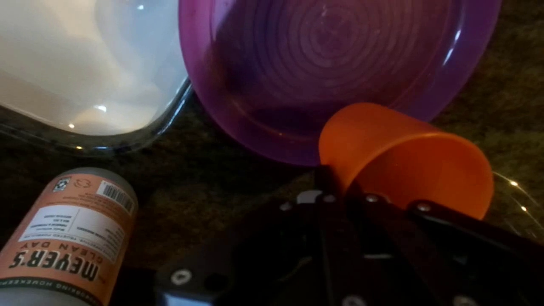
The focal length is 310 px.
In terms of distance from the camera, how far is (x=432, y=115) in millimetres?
223

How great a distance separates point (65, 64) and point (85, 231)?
11.2cm

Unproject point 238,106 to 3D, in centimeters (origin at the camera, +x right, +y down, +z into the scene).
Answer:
(-2.5, -3.3, 21.6)

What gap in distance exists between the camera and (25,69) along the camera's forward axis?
208 mm

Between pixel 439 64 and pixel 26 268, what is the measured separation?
275 mm

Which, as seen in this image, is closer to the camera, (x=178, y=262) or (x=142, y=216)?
(x=178, y=262)

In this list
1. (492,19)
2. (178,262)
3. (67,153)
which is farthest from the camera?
(67,153)

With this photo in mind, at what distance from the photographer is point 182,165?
0.248 meters

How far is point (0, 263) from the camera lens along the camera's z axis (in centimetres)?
16.8

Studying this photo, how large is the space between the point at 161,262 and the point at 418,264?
0.959ft

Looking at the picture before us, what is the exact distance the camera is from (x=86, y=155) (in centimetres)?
23.3

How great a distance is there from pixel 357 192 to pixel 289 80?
0.104 m

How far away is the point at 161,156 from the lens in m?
0.242

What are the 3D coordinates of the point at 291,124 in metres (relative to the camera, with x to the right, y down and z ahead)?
(0.013, -0.022, 0.232)

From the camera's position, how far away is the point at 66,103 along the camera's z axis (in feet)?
0.736

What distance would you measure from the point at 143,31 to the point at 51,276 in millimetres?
153

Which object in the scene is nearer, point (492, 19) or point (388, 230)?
point (388, 230)

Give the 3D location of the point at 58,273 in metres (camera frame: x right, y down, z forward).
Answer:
(-0.116, 0.064, 0.168)

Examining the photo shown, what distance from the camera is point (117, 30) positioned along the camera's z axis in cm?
20.2

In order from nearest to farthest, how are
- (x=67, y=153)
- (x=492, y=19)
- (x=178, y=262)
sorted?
(x=178, y=262), (x=492, y=19), (x=67, y=153)

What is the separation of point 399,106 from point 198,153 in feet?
0.512

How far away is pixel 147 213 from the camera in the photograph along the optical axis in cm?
27.5

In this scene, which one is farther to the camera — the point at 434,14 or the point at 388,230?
the point at 434,14
